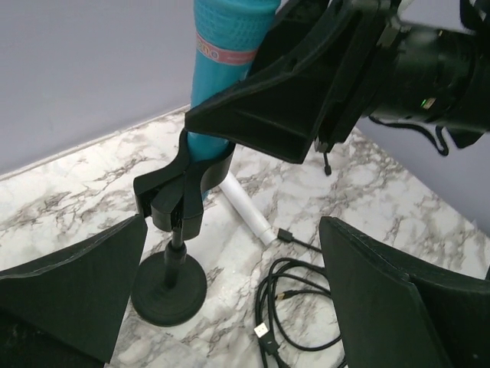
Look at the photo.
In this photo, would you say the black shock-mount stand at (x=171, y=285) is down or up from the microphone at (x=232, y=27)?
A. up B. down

B. down

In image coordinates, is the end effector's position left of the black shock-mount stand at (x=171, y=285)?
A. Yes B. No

B. No

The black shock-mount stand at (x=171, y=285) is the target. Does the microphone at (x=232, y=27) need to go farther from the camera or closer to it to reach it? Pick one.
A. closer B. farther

B. farther

